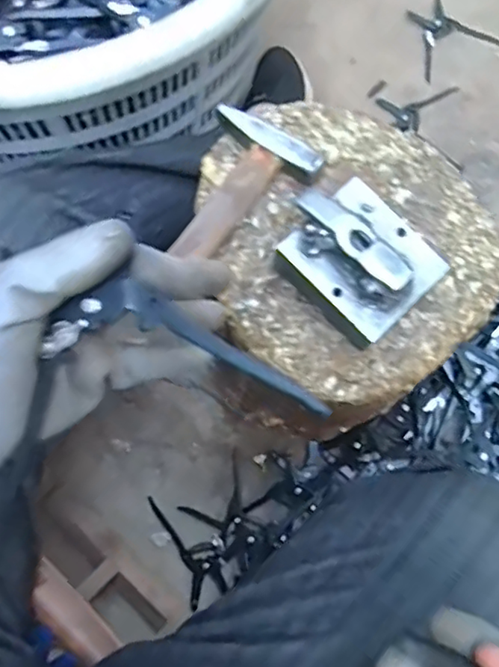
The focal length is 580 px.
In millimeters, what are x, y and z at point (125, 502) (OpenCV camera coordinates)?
(-152, 208, 715)

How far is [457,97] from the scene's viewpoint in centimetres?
88.1

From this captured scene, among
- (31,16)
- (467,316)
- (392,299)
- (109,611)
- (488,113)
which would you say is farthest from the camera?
(488,113)

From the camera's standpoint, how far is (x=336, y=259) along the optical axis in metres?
0.40

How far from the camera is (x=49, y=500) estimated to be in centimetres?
67.3

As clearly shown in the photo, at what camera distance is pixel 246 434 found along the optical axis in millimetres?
715

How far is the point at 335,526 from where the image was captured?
34.1cm

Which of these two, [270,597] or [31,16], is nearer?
[270,597]

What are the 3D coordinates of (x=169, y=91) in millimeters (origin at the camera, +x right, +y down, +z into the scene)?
(-77, -234, 567)

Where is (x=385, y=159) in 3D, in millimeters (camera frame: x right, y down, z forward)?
(108, -139, 466)

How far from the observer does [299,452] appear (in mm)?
694

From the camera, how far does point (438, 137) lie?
2.807 feet

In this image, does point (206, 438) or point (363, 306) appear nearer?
point (363, 306)

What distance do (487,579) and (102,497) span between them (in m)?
0.53

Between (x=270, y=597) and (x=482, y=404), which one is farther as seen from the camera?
(x=482, y=404)

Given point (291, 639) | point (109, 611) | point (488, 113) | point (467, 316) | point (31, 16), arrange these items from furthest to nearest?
point (488, 113), point (109, 611), point (31, 16), point (467, 316), point (291, 639)

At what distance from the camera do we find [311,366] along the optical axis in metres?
0.42

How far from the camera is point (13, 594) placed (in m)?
0.41

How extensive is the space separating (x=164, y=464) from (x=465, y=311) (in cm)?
43.0

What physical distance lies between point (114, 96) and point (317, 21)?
0.53 metres

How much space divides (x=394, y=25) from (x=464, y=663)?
953 mm

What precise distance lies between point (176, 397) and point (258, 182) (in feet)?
1.19

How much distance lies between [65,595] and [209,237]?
300 mm
